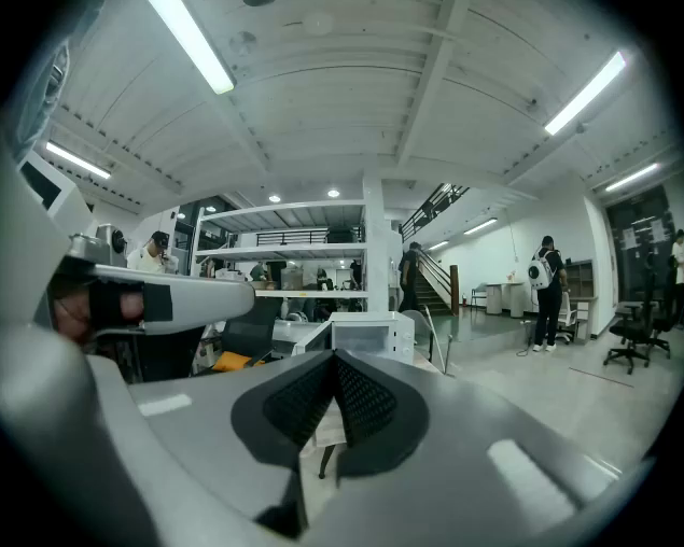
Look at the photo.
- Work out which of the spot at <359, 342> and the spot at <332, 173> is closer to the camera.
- the spot at <359, 342>
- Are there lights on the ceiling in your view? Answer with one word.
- Yes
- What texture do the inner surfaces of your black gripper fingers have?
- A grid-like, dimpled texture
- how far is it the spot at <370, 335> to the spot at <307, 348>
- 0.50 meters
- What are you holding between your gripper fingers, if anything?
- Nothing
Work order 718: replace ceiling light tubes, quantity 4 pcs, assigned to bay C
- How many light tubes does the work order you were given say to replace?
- 4 pcs
